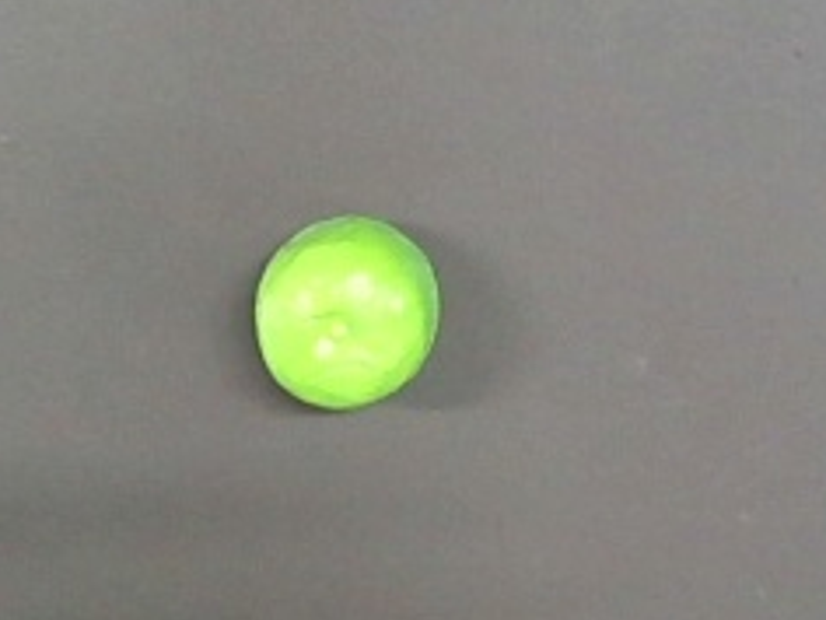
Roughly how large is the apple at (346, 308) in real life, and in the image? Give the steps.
True span ≈ 7.7 cm
Opposite edges: (346, 218), (346, 411)
Span in the image = 411 - 218 = 193 px
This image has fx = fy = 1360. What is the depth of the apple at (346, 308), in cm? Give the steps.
Depth = focal length × true span / span in the image = 1360 × 7.7 / 193 = 54.3 cm
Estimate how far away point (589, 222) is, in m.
0.586
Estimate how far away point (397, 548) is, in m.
0.620
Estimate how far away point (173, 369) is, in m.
0.601
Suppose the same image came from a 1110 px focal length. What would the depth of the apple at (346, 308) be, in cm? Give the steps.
Depth = focal length × true span / span in the image = 1110 × 7.7 / 193 = 44.3 cm
